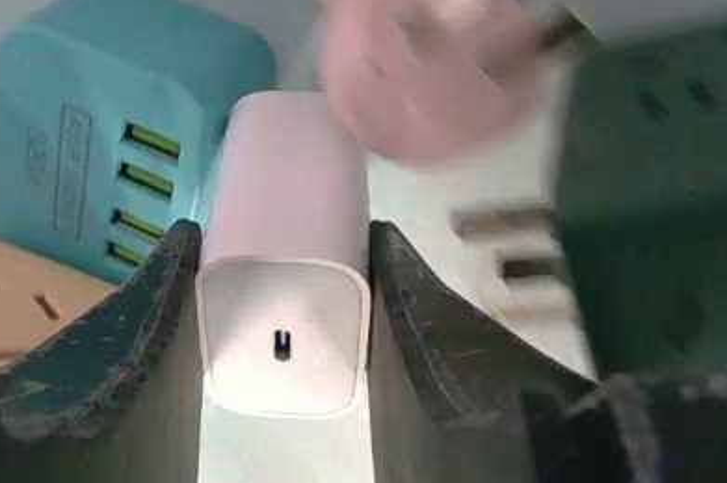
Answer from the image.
- Asked to hand over the right-hand one of the two as seen in the picture, which would you give, the pink round socket or the teal plastic power strip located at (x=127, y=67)?
- The pink round socket.
- For a vector drawn from the pink round socket to the white plug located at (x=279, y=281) in image coordinates, does its horizontal component point right or left?
- Left.
- If the image is covered over from the bottom upward, is the pink round socket hidden before the white plug?
- No.
- Does a band rising from the image's bottom edge touch the white plug before it touches the teal plastic power strip?
- Yes.
- If a detector's box slid from the teal plastic power strip onto the white plug by mistake, did it slide left or right?
- Right.
